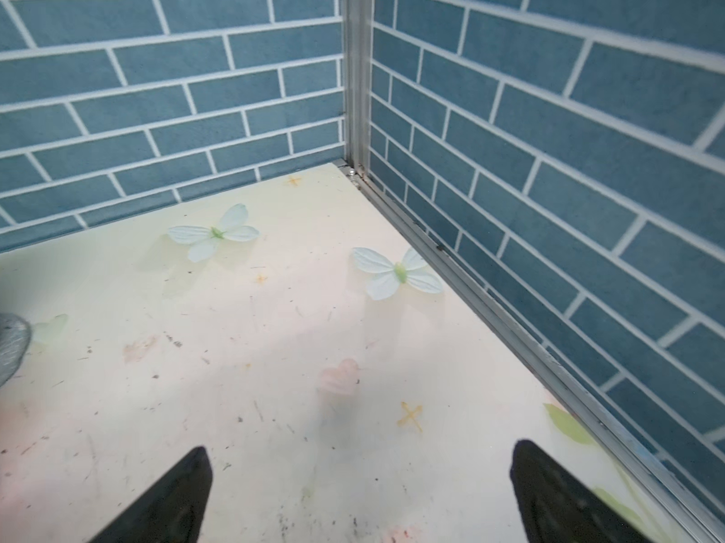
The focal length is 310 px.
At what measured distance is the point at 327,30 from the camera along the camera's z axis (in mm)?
439

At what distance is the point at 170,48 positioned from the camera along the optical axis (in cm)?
36.7

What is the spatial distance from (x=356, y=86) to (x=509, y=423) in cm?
47.0

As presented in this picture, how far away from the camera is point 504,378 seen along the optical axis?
27.8cm

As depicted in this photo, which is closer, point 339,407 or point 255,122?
point 339,407

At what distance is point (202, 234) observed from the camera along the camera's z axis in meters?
0.400

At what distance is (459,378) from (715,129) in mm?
225

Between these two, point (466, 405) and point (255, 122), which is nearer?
point (466, 405)

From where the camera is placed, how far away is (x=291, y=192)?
46.4cm

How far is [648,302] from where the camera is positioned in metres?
0.241

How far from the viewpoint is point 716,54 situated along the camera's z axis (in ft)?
0.576

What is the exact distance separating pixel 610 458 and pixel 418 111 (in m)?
0.392

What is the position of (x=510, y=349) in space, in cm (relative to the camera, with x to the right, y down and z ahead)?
(15.1, 7.5, 31.3)

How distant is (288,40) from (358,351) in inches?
15.70

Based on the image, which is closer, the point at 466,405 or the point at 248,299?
the point at 466,405

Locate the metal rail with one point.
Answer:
[480, 306]

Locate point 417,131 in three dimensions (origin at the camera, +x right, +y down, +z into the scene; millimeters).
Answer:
(75, -176, 423)

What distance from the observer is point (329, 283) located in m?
0.349
